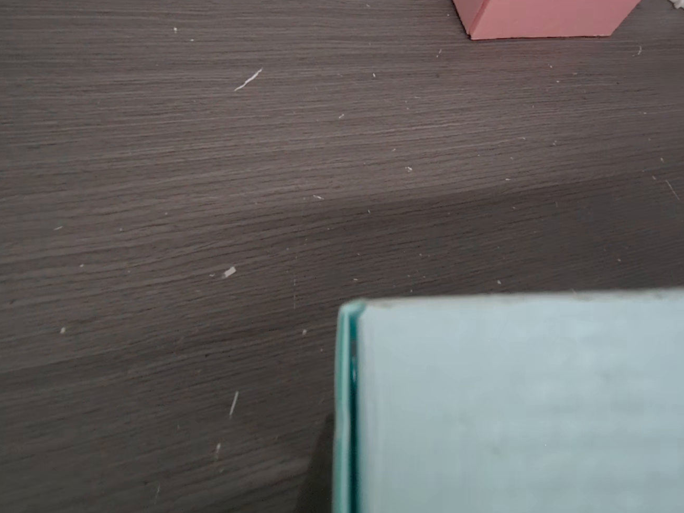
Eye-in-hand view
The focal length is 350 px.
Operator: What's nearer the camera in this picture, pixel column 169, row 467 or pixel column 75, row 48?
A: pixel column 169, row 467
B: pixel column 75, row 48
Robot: A
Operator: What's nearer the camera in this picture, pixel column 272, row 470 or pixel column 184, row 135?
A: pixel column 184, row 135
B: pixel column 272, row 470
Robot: B
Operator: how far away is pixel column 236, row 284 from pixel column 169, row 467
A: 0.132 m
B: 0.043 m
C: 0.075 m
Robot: C
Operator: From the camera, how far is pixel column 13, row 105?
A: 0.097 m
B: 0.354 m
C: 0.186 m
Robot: C
